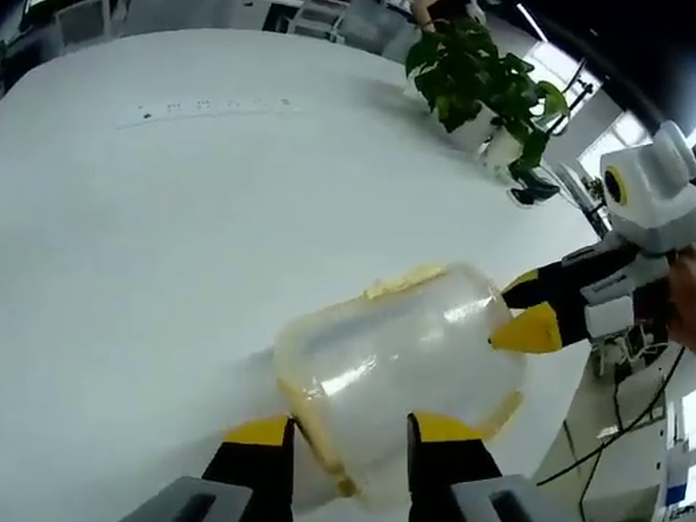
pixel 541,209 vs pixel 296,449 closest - pixel 296,449
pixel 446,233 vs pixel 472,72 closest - pixel 446,233
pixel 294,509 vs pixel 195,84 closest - pixel 294,509
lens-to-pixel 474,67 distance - 15 in
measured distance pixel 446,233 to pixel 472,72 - 13 in
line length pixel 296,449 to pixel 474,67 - 23 in
